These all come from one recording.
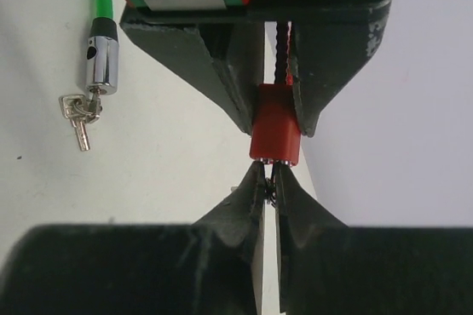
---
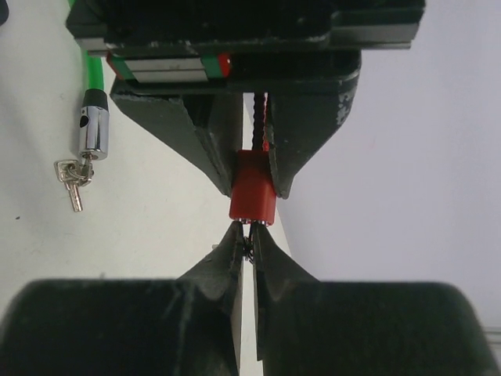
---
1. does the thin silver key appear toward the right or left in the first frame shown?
Left
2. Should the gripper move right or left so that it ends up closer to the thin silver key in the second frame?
Left
